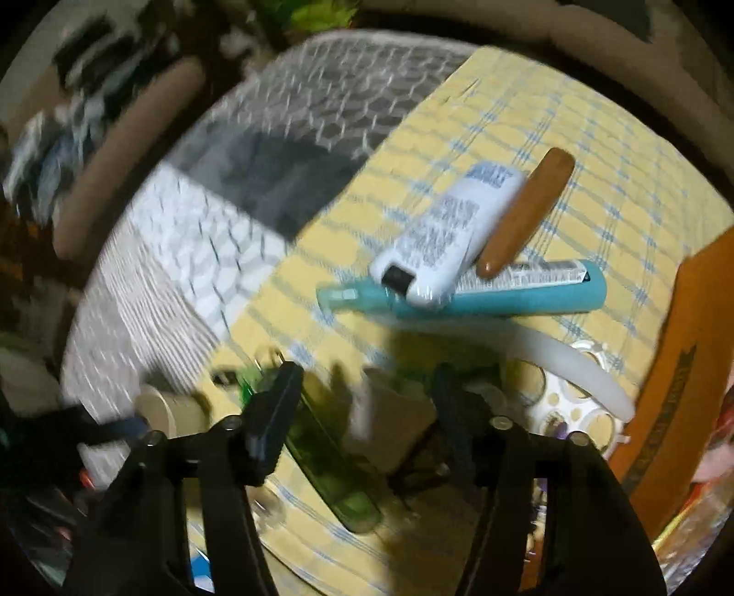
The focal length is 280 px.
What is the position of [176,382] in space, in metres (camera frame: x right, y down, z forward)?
(-0.166, 0.075, 0.202)

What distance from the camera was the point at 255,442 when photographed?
0.226ft

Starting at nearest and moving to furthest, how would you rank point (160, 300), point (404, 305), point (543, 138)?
point (404, 305) → point (543, 138) → point (160, 300)

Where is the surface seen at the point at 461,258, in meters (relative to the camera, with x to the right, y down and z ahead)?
(0.047, -0.019, 0.132)

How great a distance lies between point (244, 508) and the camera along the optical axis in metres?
0.046

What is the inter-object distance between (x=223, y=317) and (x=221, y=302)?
0.042 ft

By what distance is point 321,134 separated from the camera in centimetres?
24.3

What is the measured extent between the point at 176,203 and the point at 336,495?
0.336 meters

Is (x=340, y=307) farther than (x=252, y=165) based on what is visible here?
No

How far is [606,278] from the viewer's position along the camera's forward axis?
5.75 inches

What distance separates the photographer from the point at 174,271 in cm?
23.8

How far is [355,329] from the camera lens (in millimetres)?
177

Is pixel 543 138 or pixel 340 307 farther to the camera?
pixel 543 138

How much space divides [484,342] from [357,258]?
9.7cm

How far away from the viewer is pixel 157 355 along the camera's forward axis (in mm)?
215

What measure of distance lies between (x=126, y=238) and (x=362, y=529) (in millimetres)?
427

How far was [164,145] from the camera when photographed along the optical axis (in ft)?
1.937
